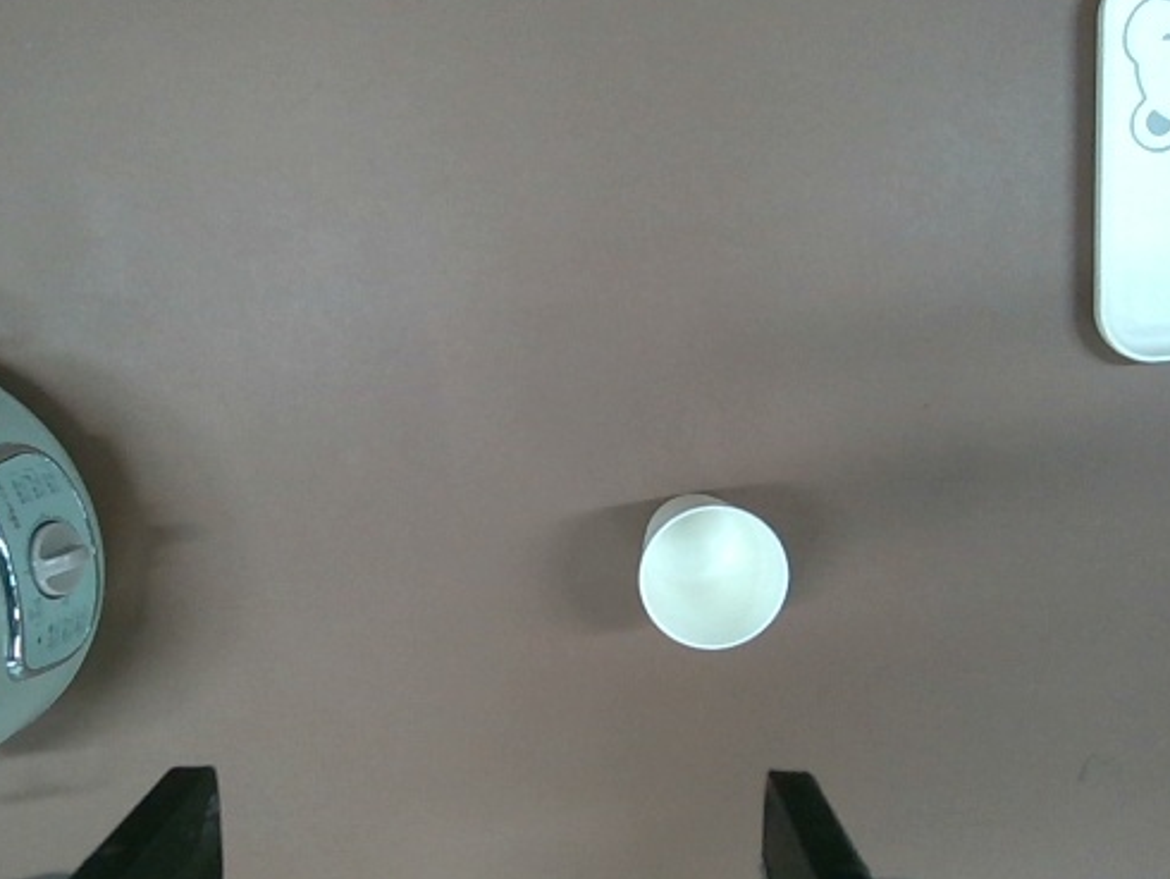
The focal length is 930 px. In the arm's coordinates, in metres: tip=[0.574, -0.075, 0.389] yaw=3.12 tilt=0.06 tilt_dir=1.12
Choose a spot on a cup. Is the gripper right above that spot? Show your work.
Cup: pixel (715, 574)
Going straight down, the gripper lands at: (549, 481)
Offset right in the image: about 0.094 m
Offset up in the image: about -0.049 m
Image right, in the arm's axes = (cos(yaw), sin(yaw)) = (cos(3.12), sin(3.12)) = (-1.000, 0.022)
Image up, in the arm's axes = (-sin(yaw), cos(yaw)) = (-0.022, -1.000)
Move = offset right * image right + offset up * image up = 0.094 * (-1.000, 0.022) + (-0.049) * (-0.022, -1.000) = (-0.093, 0.051) m
Goal = tip + move = (0.574, -0.075) + (-0.093, 0.051) = (0.481, -0.024) m
Distance to move = sqrt((-0.093)^2 + 0.051^2) = 0.106 m
Lined up (within 0.02 m)? 0.106 >= 0.02, so no
